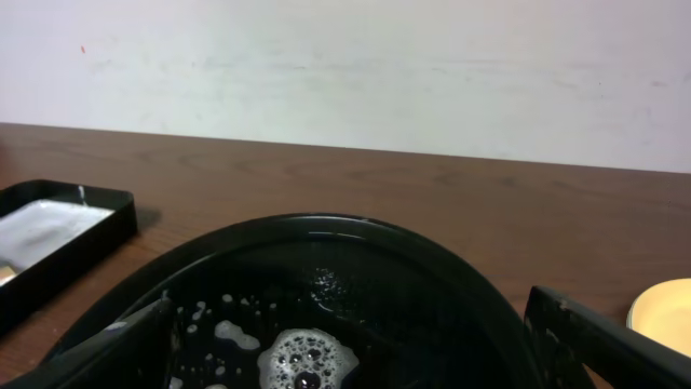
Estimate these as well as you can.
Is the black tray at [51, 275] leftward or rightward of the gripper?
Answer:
left
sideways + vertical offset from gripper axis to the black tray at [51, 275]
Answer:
left by 10.8 in, down by 5.3 in
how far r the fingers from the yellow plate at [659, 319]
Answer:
approximately 12.6 in
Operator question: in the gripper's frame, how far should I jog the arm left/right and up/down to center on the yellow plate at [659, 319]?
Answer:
right by 9.9 in, down by 5.4 in
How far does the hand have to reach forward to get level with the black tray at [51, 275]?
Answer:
approximately 7.5 in
